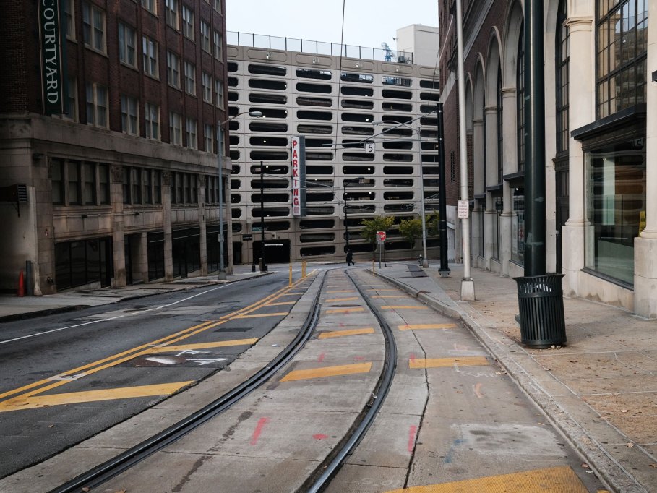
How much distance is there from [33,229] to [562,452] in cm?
2450

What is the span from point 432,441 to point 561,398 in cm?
222

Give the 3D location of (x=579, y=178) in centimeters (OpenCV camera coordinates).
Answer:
(738, -201, 1930)

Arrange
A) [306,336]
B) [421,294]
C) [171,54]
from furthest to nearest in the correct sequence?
[171,54] > [421,294] > [306,336]

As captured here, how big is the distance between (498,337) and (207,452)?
765cm

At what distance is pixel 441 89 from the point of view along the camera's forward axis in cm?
6443

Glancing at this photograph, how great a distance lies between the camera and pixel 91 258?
3151 centimetres

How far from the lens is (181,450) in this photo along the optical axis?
273 inches

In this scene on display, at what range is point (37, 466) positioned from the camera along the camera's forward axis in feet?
21.4

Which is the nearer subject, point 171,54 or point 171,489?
point 171,489

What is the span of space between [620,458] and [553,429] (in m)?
1.27

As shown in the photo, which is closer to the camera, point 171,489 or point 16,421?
point 171,489

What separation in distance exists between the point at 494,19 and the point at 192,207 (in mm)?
24109

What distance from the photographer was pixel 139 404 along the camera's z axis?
8.88 meters

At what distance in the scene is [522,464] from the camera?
6.47 m

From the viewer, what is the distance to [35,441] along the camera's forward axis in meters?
7.30

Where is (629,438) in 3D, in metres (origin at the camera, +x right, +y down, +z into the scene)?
(3.11, 1.99, 6.80)

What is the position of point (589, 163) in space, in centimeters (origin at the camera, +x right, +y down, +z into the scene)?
(754, -239, 1898)

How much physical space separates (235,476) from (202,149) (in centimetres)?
4406

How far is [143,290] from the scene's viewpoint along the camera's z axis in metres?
31.7

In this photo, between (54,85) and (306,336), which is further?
(54,85)

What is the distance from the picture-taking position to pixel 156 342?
14.1m

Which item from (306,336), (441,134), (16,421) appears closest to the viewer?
(16,421)
